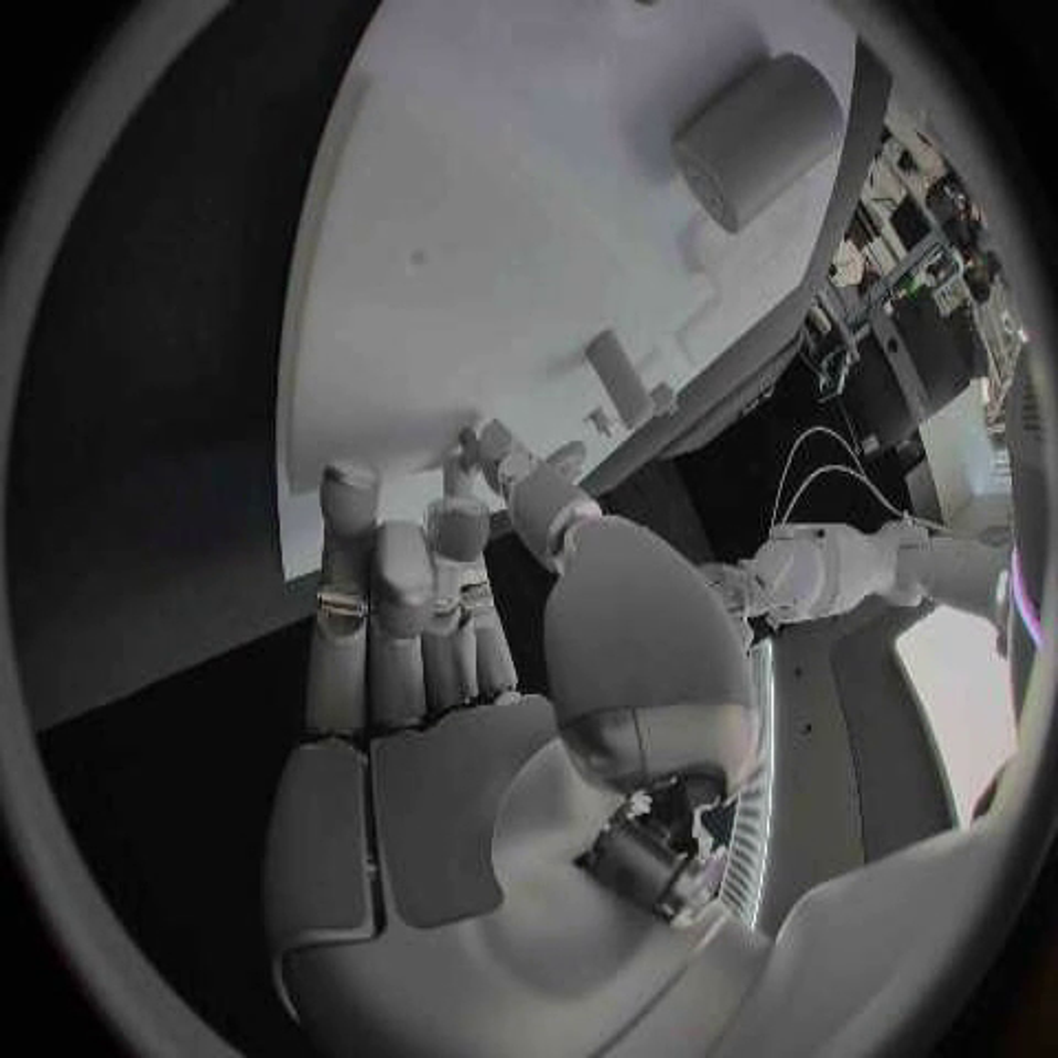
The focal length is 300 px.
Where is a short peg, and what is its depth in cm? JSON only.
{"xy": [618, 373], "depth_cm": 12.1}
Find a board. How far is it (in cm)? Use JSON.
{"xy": [486, 223], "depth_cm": 6.0}
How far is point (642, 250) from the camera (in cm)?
9.9
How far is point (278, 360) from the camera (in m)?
0.073
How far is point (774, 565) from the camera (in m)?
0.271
